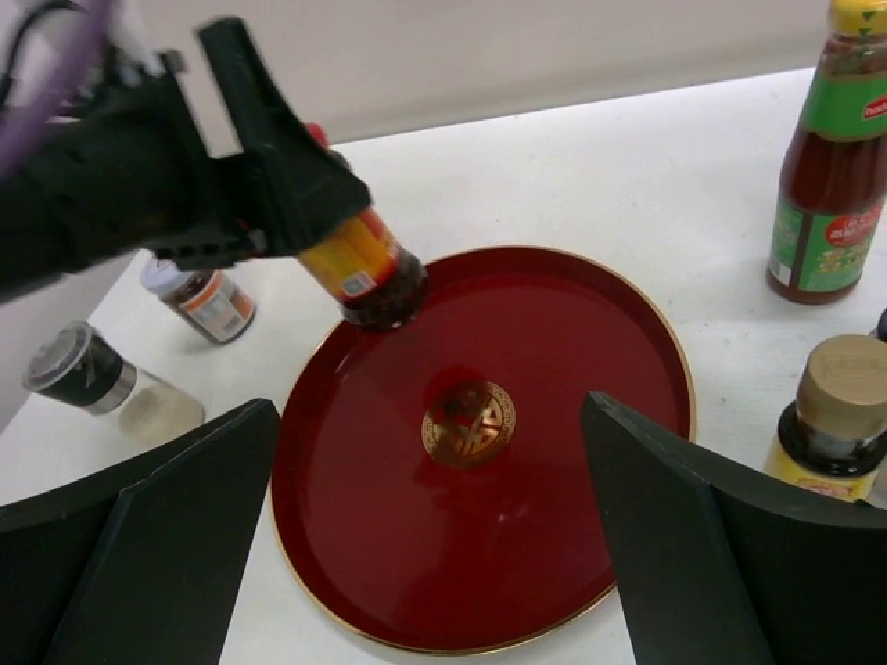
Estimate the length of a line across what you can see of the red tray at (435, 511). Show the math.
Physical size ≈ 29.6 cm
Edges: (374, 639), (575, 256)
Size in pixels = √((575 − 374)² + (639 − 256)²) = 433 px
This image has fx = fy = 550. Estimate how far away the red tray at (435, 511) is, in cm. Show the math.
Depth = focal length × physical size / size in pixels = 550 × 29.6 / 433 = 37.6 cm
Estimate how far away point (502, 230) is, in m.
0.503
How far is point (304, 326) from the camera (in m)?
0.524
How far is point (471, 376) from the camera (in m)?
0.415
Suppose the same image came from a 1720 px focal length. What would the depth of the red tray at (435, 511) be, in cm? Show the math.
Depth = focal length × physical size / size in pixels = 1720 × 29.6 / 433 = 117.6 cm
